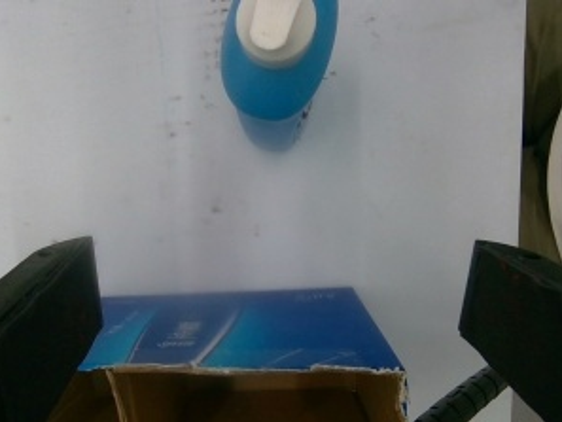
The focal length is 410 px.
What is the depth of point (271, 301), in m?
0.346
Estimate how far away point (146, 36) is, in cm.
37.9
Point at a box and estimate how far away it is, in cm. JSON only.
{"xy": [263, 360], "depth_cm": 22.4}
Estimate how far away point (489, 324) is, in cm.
8.6
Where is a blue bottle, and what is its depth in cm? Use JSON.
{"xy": [279, 36], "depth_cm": 17.5}
